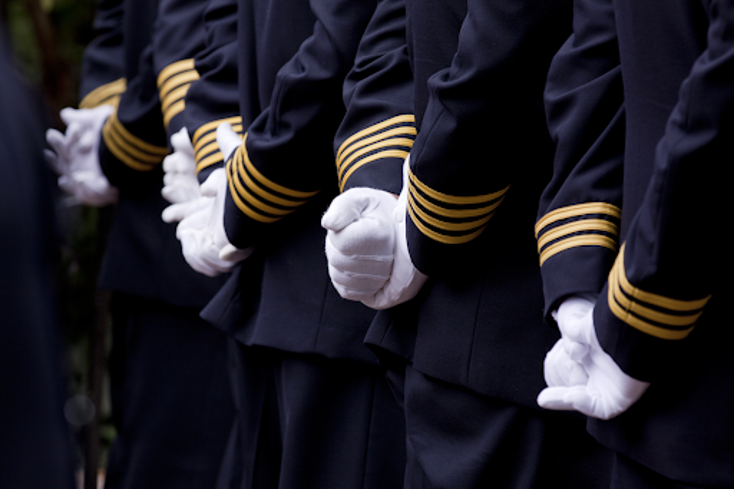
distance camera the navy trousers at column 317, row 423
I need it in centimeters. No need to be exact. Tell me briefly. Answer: 171 cm.
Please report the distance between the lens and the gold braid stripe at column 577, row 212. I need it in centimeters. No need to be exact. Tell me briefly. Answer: Roughly 129 cm from the viewpoint.
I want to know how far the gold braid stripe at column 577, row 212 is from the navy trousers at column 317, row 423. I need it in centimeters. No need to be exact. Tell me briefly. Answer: roughly 53 cm
